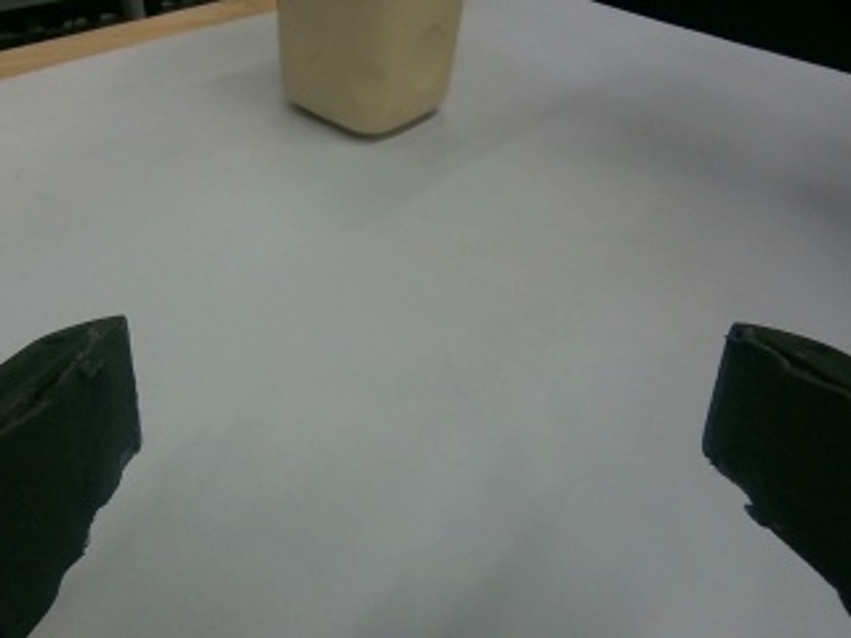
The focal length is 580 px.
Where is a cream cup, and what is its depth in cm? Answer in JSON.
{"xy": [370, 62], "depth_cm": 29.3}
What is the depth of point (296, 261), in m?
0.25
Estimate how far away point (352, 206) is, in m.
0.28
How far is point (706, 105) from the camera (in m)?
0.40
